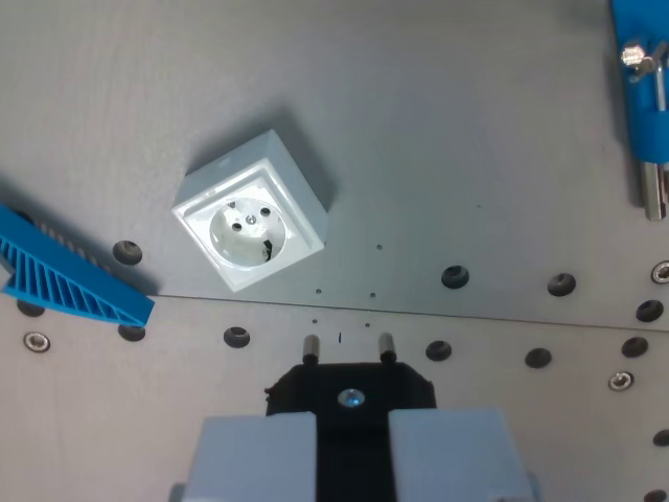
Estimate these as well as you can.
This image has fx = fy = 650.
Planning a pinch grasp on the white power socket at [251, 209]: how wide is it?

Approx. 69 mm.

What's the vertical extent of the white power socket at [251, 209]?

Approx. 50 mm.

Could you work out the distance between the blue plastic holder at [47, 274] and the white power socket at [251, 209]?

Approx. 126 mm.

